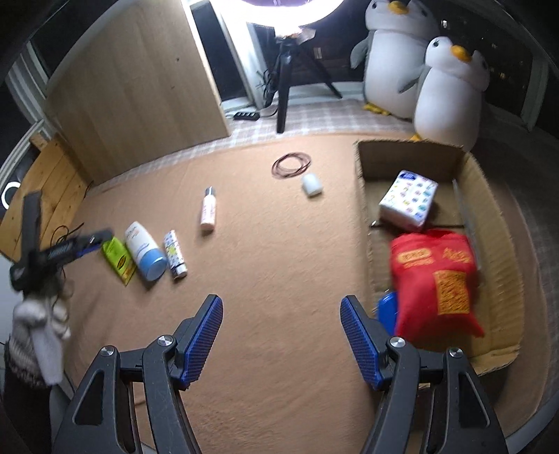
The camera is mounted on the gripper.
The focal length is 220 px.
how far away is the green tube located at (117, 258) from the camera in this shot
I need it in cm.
The depth is 30.8 cm.

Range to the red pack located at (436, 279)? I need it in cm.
I'd say 13.7 cm.

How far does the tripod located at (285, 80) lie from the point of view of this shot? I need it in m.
About 0.309 m from the camera.

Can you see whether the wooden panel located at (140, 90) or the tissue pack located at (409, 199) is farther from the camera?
The wooden panel is the more distant one.

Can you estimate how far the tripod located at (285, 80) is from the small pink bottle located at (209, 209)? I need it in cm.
Looks like 27.1 cm.

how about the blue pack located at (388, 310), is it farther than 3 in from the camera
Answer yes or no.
yes

